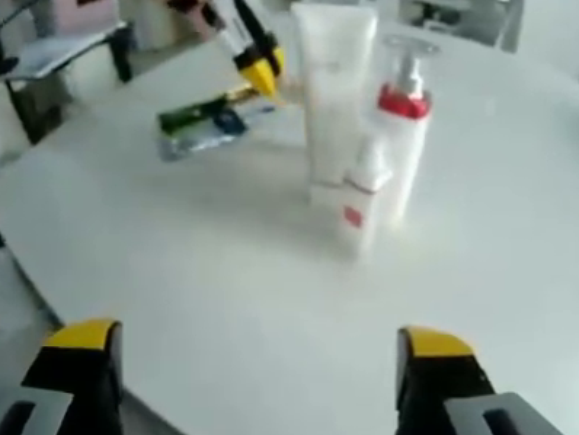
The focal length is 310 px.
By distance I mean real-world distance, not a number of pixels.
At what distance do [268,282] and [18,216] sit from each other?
0.362 meters

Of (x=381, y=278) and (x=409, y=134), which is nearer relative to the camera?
(x=409, y=134)

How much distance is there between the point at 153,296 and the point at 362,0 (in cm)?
205.2

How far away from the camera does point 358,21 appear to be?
17.5 cm

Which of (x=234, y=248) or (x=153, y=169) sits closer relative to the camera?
(x=234, y=248)

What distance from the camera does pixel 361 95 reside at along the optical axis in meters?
0.213

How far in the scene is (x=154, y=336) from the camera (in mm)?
213

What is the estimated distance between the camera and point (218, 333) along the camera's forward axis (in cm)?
21.7

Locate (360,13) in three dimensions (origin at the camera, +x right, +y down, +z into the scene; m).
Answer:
(0.052, -0.135, 0.171)

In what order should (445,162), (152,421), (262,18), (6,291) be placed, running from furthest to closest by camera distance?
1. (445,162)
2. (262,18)
3. (6,291)
4. (152,421)

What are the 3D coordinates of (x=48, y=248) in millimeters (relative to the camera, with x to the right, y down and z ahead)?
(-268, 42, 269)

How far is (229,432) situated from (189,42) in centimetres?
363.1

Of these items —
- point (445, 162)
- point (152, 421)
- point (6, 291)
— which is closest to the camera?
point (152, 421)

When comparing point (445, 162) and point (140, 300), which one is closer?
point (140, 300)

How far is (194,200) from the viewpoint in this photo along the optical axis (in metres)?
0.316

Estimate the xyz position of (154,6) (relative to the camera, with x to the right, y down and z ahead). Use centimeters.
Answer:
(-146.6, -235.4, 261.7)

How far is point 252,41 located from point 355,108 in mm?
150

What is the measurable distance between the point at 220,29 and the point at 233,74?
12.39 inches

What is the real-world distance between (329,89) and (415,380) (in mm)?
198

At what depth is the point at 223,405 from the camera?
180 mm

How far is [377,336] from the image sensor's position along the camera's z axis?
213 mm

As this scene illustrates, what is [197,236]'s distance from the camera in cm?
28.2

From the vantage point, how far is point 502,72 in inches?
23.33
